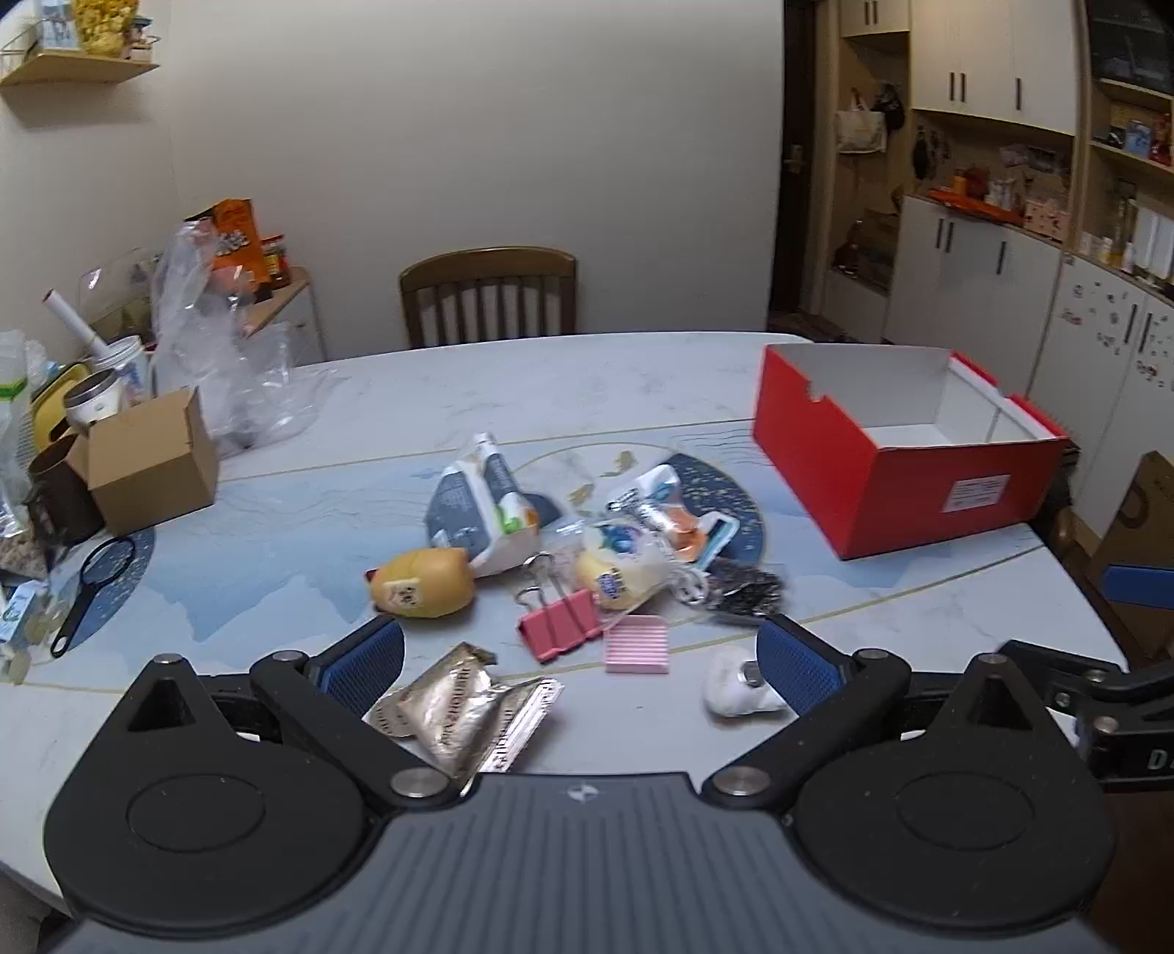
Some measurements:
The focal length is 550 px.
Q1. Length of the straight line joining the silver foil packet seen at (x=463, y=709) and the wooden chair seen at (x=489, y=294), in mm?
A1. ~1282 millimetres

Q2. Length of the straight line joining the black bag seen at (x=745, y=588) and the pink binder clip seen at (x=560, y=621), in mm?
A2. ~130 millimetres

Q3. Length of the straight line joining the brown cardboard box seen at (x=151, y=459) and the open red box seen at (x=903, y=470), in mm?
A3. ~689 millimetres

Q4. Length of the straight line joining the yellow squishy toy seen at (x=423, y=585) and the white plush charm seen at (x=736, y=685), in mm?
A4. ~210 millimetres

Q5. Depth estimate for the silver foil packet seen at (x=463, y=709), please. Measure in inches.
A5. ~10.9 inches

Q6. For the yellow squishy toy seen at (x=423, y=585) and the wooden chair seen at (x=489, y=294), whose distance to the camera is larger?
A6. the wooden chair

